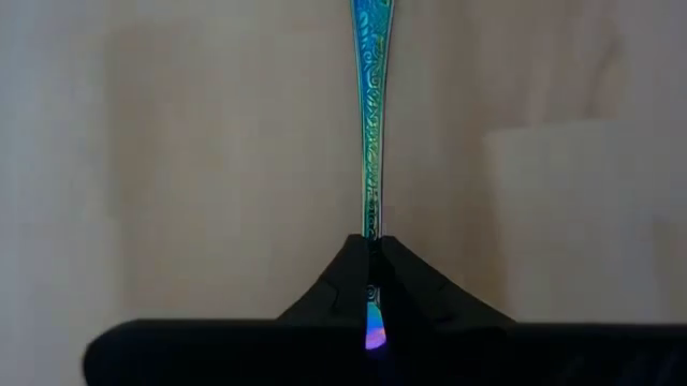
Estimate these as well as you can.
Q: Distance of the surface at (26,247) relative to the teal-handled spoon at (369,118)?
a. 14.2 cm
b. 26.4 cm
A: a. 14.2 cm
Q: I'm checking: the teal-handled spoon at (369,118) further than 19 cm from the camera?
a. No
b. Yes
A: a. No
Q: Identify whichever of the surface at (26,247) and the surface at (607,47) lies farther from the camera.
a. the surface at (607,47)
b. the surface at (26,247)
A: b. the surface at (26,247)
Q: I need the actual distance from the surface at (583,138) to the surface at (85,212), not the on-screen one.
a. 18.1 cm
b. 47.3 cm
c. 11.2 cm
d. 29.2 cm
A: a. 18.1 cm
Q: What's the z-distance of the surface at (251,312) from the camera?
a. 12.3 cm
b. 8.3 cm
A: a. 12.3 cm
